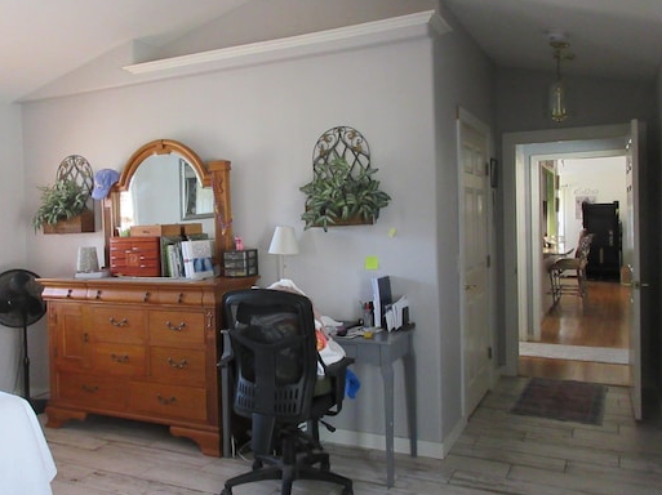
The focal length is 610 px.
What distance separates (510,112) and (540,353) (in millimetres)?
2469

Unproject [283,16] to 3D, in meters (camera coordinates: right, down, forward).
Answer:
(-0.30, -1.48, 3.84)

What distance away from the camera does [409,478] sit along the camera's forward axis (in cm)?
324

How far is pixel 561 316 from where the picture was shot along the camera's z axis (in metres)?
8.35

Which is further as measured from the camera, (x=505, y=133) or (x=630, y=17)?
(x=505, y=133)

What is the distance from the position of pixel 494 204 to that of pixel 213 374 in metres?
2.77

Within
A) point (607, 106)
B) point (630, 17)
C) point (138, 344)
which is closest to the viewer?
point (630, 17)

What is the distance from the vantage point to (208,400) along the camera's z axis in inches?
142

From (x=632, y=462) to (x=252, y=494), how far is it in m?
2.09

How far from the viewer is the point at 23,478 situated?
7.83ft

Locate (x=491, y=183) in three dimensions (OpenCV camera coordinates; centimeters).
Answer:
(127, -51, 489)

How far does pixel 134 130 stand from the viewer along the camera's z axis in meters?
4.27

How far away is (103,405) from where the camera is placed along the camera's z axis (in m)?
3.95

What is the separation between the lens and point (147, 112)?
4222 mm

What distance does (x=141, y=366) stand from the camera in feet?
12.5

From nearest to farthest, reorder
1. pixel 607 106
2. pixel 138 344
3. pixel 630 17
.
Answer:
pixel 630 17 → pixel 138 344 → pixel 607 106

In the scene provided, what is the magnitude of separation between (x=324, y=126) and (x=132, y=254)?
1.54m

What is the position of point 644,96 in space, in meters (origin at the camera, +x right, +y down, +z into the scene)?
(2.37, -1.15, 4.69)

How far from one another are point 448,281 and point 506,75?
7.43 feet

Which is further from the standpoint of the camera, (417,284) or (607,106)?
(607,106)

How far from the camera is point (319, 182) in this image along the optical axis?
3.53 metres

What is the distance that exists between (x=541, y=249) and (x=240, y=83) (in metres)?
4.88

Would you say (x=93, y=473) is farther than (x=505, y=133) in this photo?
No
